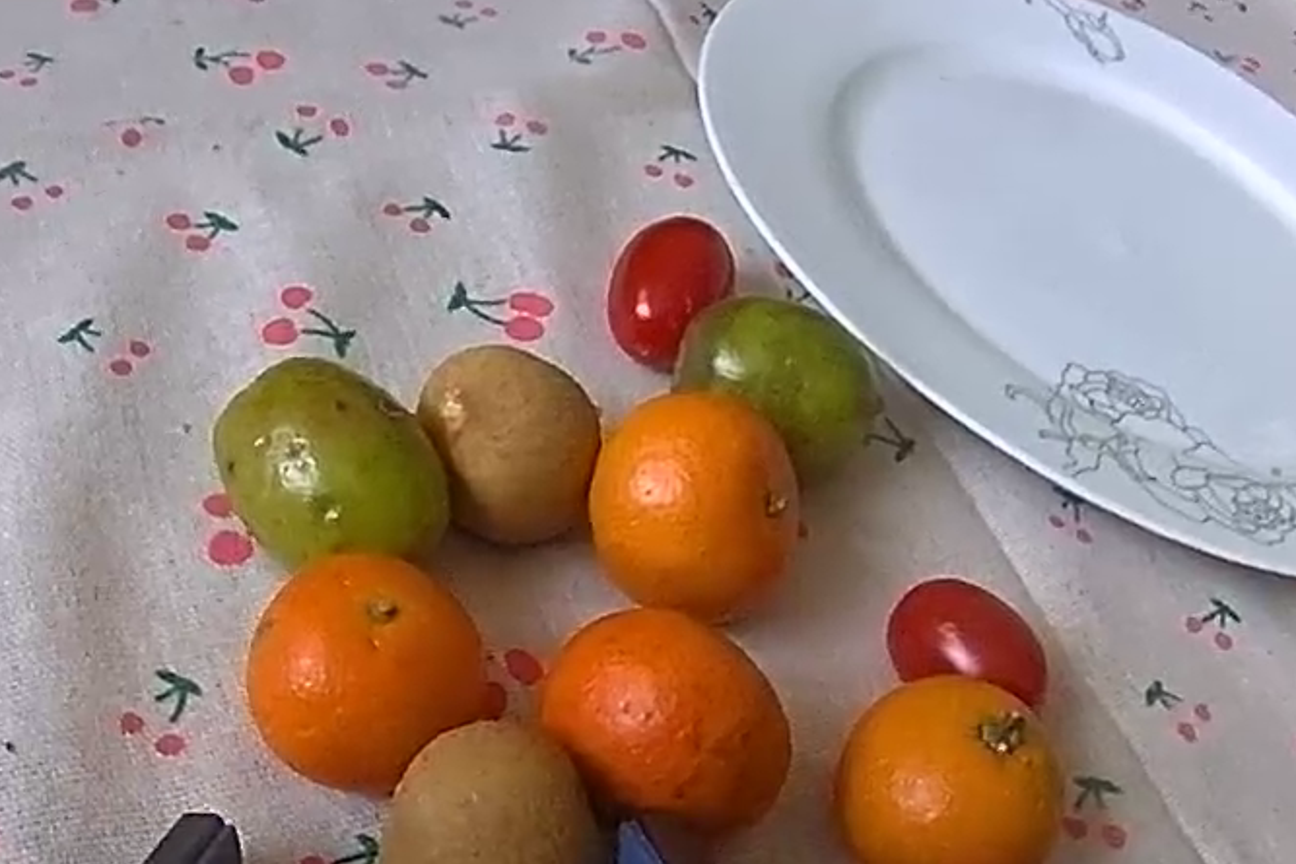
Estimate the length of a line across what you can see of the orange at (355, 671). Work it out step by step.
Actual span ≈ 2.8 cm
Endpoints: (264, 743), (451, 597)
Span in the image = √((451 − 264)² + (743 − 597)²) = 237 px
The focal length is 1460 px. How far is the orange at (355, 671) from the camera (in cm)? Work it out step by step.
Depth = focal length × actual span / span in the image = 1460 × 2.8 / 237 = 17.2 cm
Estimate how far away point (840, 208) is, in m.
0.270
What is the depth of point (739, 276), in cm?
26.2
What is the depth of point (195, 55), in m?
0.284
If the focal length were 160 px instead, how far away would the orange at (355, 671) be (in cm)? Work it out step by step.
Depth = focal length × actual span / span in the image = 160 × 2.8 / 237 = 1.9 cm
